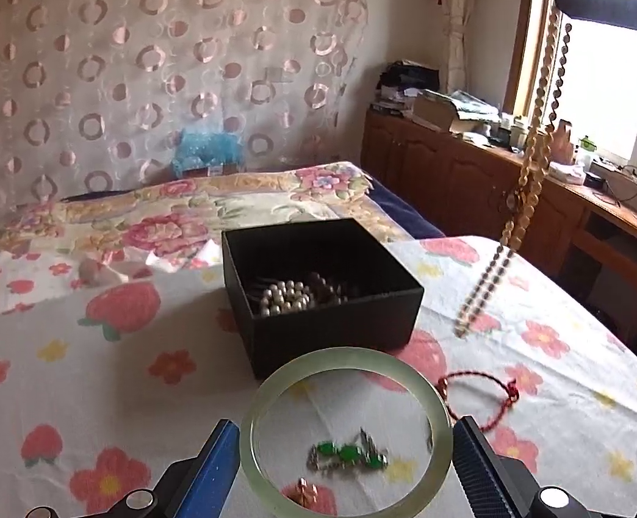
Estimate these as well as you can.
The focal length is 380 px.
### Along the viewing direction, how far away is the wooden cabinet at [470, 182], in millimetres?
It's 1596 millimetres away.

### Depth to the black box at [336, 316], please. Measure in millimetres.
244 millimetres.

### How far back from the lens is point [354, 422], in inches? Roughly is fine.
Around 9 inches.

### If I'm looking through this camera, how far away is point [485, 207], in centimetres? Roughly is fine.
Maybe 154 centimetres.

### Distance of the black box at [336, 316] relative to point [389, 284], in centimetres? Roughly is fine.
Best guess: 8 centimetres.

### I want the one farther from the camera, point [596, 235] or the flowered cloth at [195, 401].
Point [596, 235] is farther.

